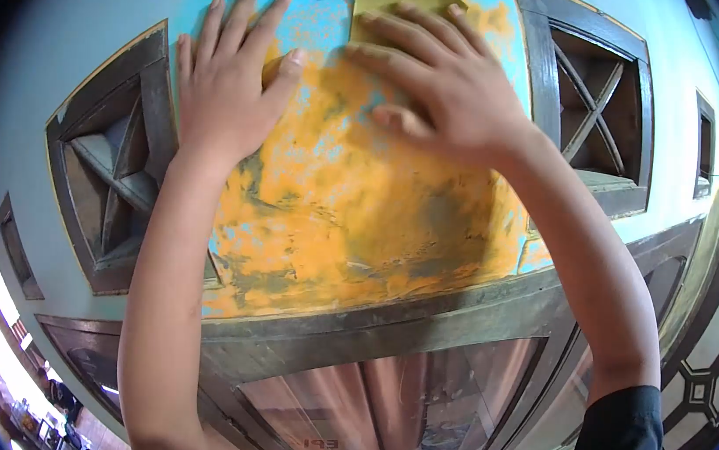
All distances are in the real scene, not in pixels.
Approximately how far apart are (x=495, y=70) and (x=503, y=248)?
19.2 cm

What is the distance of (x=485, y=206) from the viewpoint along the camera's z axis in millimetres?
256

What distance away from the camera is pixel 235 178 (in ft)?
0.770

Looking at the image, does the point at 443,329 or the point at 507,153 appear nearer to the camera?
the point at 507,153

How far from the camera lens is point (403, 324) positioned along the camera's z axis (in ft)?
1.064

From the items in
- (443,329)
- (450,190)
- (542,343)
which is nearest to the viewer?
(450,190)

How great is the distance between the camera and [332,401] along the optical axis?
0.663 meters

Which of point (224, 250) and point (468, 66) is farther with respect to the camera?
point (224, 250)

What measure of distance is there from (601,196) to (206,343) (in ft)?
1.996

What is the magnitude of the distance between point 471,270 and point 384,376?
51.8cm

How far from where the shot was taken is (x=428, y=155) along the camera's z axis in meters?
0.234

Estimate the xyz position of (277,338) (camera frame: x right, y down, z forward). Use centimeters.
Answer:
(-10.8, 14.7, 31.9)

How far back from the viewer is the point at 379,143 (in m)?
0.231

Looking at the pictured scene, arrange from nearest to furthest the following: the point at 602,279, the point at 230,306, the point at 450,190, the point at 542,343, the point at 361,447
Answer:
the point at 602,279
the point at 450,190
the point at 230,306
the point at 542,343
the point at 361,447

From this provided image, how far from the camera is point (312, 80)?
0.673 ft

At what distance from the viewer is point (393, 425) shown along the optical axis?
0.777 meters

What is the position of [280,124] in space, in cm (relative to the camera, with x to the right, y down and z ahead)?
(-7.0, -8.9, 21.9)

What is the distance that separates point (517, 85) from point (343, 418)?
95.5 cm

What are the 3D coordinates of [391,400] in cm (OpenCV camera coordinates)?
(9.5, 53.6, 70.0)

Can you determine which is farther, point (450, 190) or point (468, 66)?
point (450, 190)

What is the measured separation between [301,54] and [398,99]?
0.303 feet

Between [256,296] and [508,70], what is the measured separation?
0.358m

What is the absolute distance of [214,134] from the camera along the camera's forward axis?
0.580 feet
